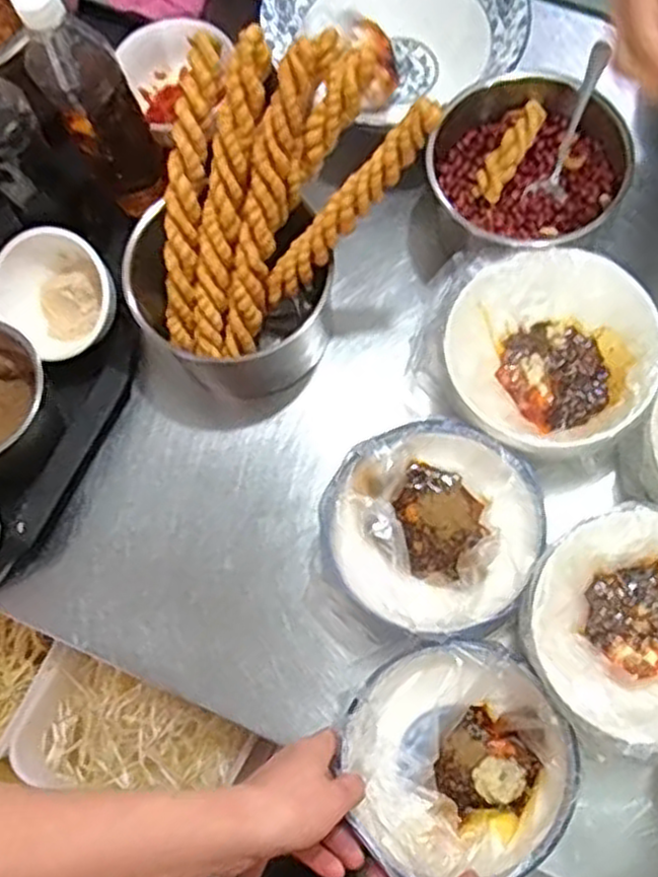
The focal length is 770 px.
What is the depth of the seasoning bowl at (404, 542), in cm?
63.1
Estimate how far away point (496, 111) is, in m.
0.657
